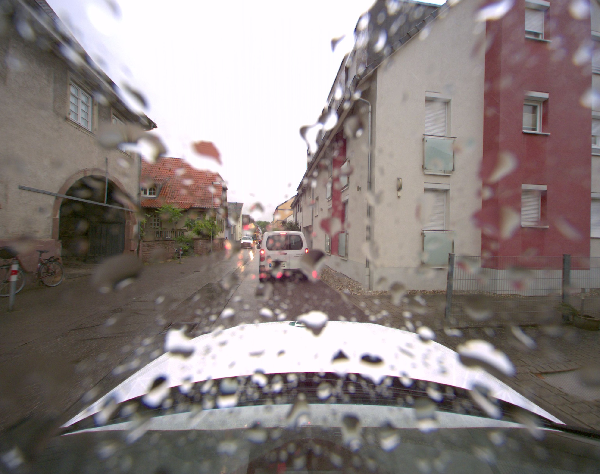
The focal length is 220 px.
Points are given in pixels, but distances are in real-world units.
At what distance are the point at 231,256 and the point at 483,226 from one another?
1662 cm

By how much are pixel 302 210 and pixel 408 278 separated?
16899mm

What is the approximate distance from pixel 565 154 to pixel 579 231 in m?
2.40

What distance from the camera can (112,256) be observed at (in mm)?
10416

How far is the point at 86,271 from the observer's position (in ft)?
28.5

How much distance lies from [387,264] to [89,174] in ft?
35.0

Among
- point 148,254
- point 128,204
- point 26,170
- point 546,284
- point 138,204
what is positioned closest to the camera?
point 26,170

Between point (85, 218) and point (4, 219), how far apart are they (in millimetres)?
5732

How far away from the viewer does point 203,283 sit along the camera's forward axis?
754 centimetres

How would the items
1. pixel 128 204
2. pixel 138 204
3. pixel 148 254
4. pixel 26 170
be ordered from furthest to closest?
pixel 148 254
pixel 138 204
pixel 128 204
pixel 26 170

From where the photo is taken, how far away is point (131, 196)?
1057 centimetres

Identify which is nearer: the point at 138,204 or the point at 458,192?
the point at 458,192

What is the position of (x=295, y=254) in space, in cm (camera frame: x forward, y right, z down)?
(779, -31, 66)

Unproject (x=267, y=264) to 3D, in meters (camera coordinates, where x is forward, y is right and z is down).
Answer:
(7.67, -1.26, 0.98)

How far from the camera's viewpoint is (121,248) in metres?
10.5

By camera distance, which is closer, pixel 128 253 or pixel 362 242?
pixel 362 242

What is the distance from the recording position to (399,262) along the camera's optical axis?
6.77 m

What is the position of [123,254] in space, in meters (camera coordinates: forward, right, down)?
(10.34, -8.32, 0.86)

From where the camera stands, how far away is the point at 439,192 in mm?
7095

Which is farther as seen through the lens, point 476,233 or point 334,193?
point 334,193

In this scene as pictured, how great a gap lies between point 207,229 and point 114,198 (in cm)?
875

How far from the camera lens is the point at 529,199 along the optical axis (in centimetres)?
699

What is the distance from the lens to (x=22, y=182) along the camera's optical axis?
227 inches
